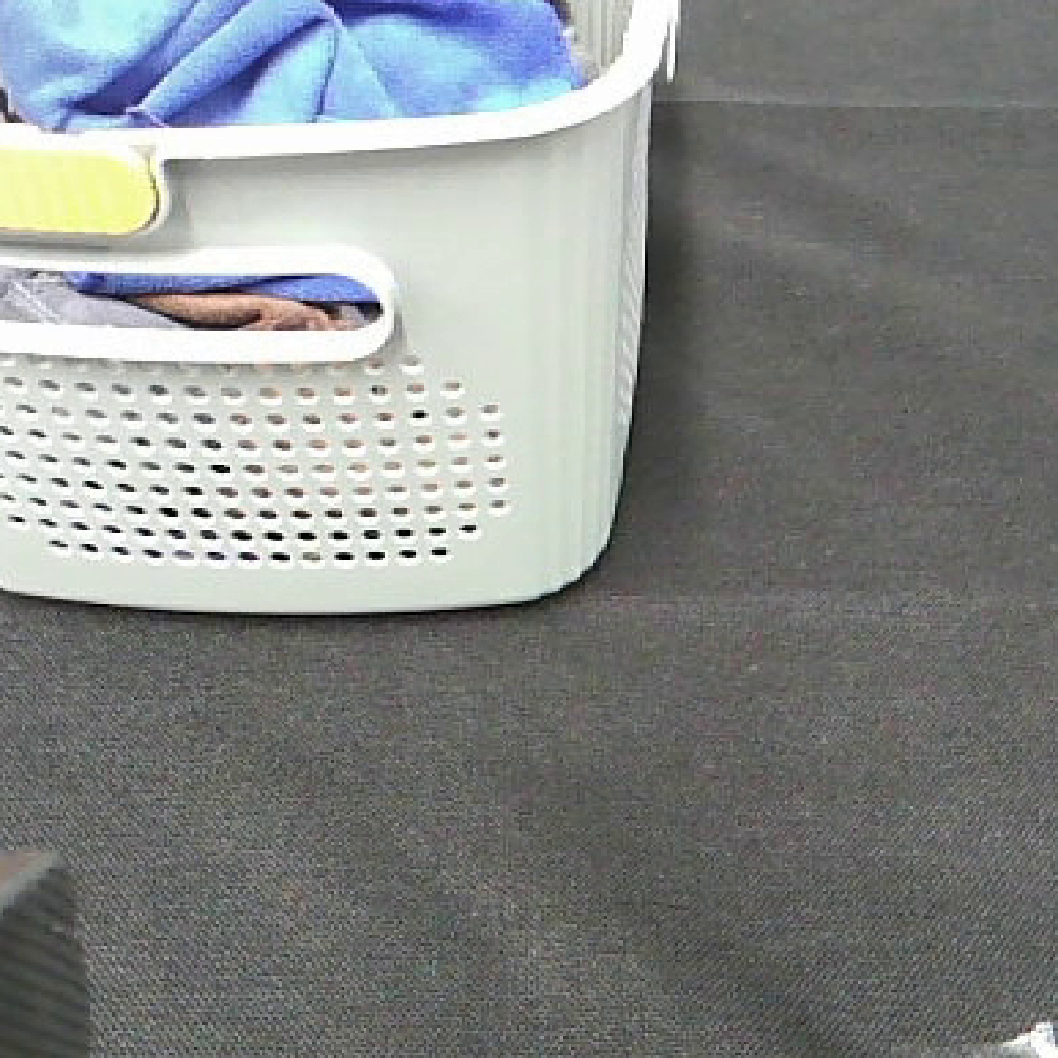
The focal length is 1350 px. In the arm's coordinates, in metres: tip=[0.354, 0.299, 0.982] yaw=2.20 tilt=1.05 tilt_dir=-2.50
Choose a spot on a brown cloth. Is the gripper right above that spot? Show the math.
Brown cloth: at (274, 315)
Going straight down, the gripper lands: below the picture
Offset right in the picture ≈ -0.095 m
Offset up in the picture ≈ 0.243 m
Picture right, in the arm's axes = (cos(yaw), sin(yaw)) = (cos(2.20), sin(2.20)) = (-0.589, 0.808)
Picture up, in the arm's axes = (-sin(yaw), cos(yaw)) = (-0.808, -0.589)
Move = offset right × picture right + offset up × picture up = -0.095 × (-0.589, 0.808) + 0.243 × (-0.808, -0.589) = (-0.140, -0.220) m
Goal = tip + move = (0.354, 0.299) + (-0.140, -0.220) = (0.214, 0.079) m
Length of the move = √((-0.140)² + (-0.220)²) = 0.261 m
Lined up (within 0.02 m)? 0.261 ≥ 0.02, so no
